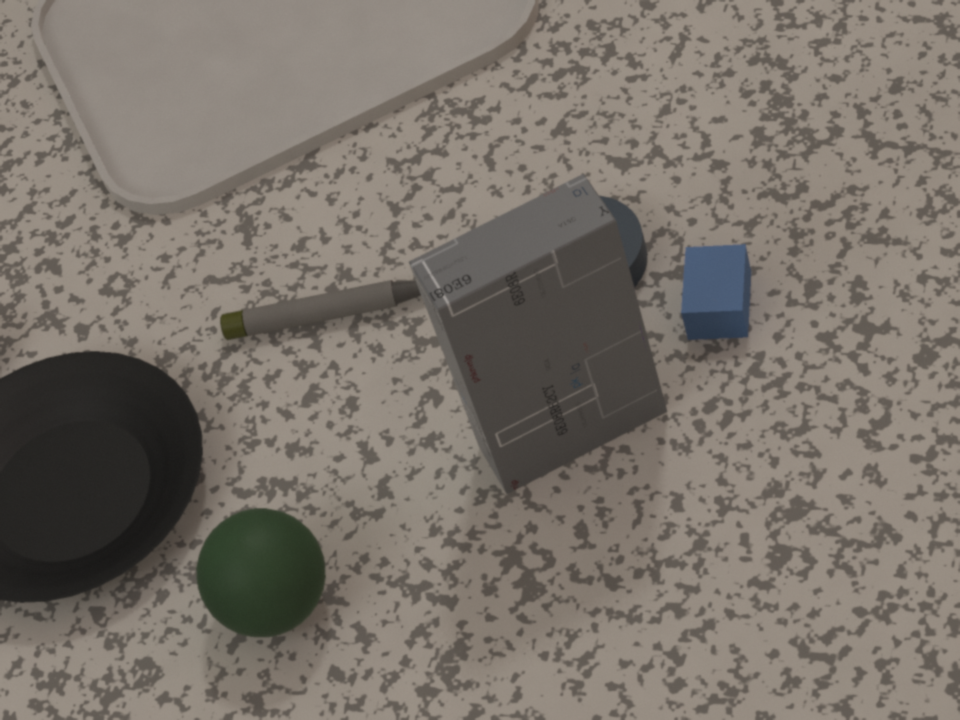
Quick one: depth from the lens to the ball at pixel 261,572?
Approximately 1.29 m.

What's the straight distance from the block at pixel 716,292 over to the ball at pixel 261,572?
Approximately 0.29 m.

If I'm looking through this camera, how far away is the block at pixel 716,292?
Approximately 1.38 m.

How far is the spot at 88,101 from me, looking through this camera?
Approximately 1.60 m.

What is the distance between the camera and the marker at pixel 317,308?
Approximately 1.45 m.

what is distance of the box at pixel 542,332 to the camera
Approximately 1.28 m.

